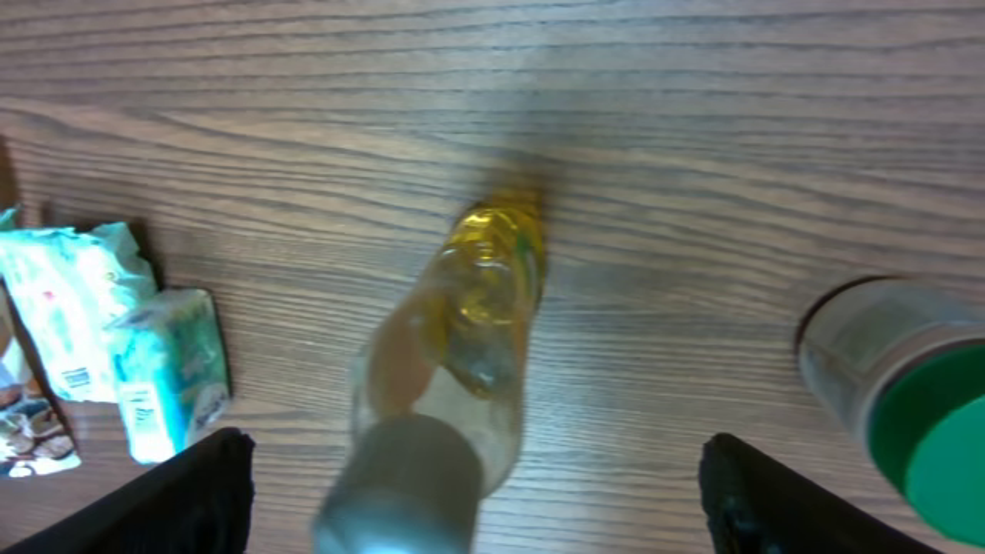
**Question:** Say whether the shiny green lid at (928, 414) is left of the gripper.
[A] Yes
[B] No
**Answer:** B

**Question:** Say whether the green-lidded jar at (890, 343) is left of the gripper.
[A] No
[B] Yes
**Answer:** A

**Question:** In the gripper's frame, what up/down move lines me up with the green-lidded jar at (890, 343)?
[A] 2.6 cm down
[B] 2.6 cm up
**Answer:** A

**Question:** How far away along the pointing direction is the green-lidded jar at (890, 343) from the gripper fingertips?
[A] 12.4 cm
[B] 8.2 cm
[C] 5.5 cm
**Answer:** B

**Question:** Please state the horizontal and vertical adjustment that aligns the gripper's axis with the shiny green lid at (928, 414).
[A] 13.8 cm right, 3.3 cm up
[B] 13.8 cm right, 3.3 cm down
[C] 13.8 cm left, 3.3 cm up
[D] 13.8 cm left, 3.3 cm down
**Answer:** B

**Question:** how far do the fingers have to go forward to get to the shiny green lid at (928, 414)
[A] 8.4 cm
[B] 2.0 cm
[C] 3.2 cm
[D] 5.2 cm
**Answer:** D

